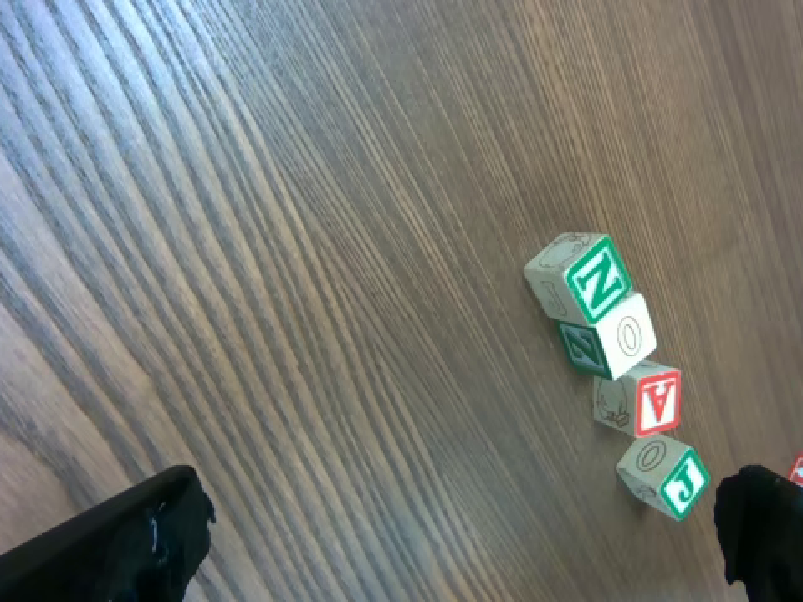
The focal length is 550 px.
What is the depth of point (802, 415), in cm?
37.7
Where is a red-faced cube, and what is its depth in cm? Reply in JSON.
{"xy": [639, 398], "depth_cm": 25.2}
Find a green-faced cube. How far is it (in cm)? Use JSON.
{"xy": [606, 348], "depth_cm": 23.7}
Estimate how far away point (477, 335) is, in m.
0.241
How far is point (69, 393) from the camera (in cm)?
17.1
